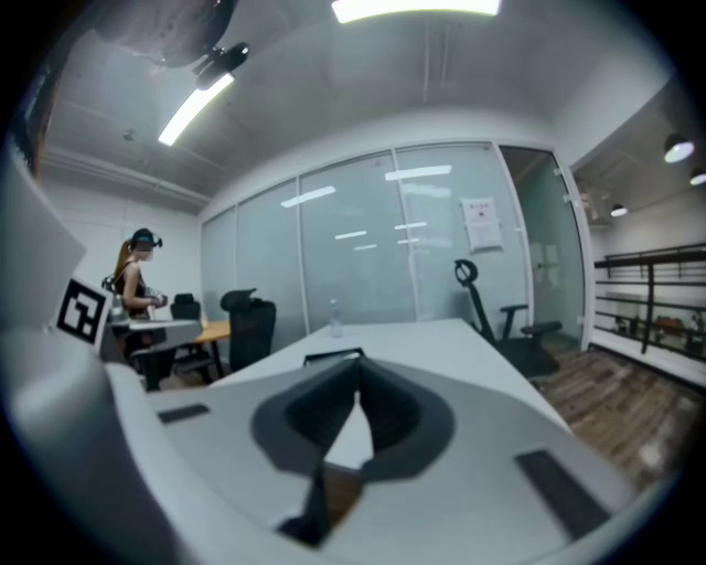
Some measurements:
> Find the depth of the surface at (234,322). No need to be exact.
1.0m.
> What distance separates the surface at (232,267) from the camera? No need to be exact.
2.0m.
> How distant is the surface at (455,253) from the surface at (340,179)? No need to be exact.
1.3m.
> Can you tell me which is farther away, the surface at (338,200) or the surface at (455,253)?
The surface at (338,200).
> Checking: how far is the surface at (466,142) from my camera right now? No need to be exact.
1.2m.
